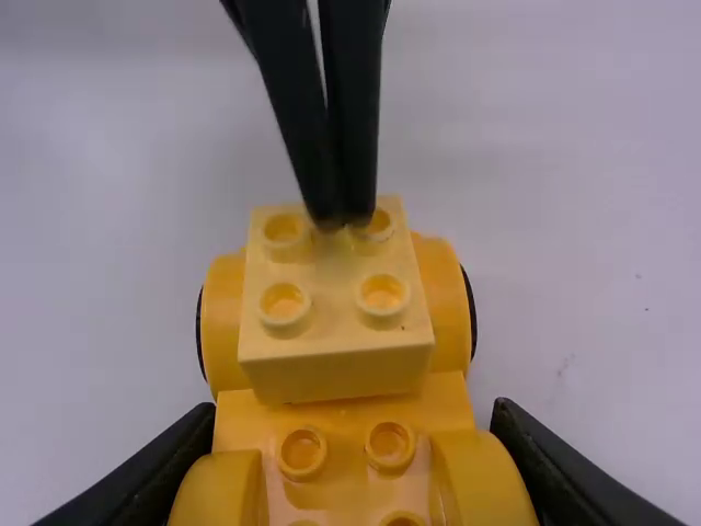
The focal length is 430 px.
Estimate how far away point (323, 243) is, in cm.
8.1
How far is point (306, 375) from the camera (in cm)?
7.4
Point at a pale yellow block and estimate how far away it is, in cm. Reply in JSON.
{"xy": [335, 323], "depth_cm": 7.1}
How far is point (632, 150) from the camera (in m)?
0.16
